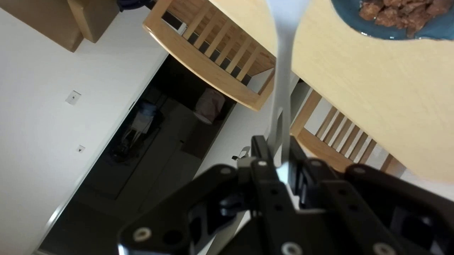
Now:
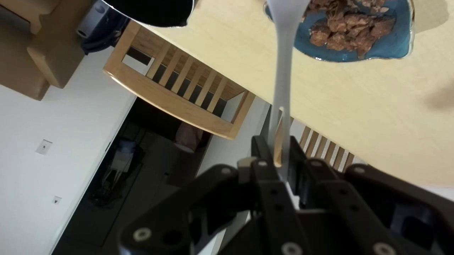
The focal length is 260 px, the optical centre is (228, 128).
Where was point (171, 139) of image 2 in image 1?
[190, 108]
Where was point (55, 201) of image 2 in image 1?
[79, 150]
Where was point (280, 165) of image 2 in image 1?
moved
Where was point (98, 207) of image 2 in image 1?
[116, 163]
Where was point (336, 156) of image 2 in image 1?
[356, 143]
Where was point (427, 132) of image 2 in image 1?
out of view
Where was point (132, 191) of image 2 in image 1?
[148, 152]
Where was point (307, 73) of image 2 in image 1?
[347, 49]
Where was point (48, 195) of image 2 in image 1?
[72, 144]
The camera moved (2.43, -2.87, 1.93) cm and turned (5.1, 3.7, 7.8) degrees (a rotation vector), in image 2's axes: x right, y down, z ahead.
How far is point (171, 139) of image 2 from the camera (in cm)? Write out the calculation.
In image 1: (190, 108)
Lens distortion: small
Corrected for the turn = (190, 108) rotated by (-5.1, -3.7, -7.8) degrees = (172, 138)
Disparity in x = 172 − 171 = 1 px, too small to triangulate
Depth by eye ≈ 476.7 cm
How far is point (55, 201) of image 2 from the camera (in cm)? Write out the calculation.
In image 1: (79, 150)
Lens distortion: small
Corrected for the turn = (79, 150) rotated by (-5.1, -3.7, -7.8) degrees = (60, 197)
Disparity in x = 60 − 55 = 5 px, too small to triangulate
Depth by eye ≈ 204.6 cm
